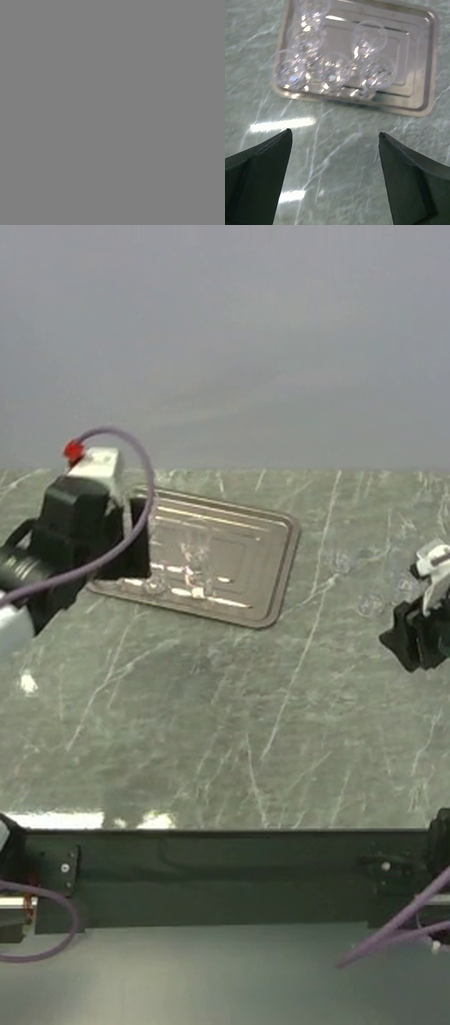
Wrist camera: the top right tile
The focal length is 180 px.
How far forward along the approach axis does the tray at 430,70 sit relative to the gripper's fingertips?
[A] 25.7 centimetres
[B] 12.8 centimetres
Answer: [A] 25.7 centimetres
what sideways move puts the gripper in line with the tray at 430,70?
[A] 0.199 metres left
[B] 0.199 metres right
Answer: [B] 0.199 metres right
